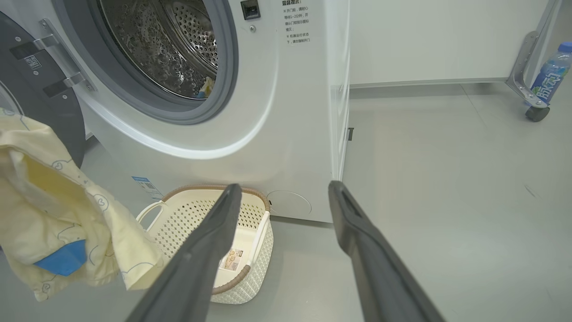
Give me the depth of pixel (194, 123).
Approximately 0.451 metres.
Is the distance from the camera to pixel (293, 65) smaller than the distance from the camera to pixel (73, 115)? Reply YES or NO.
YES
distance from camera to pixel (203, 138)?
Roughly 0.470 metres.
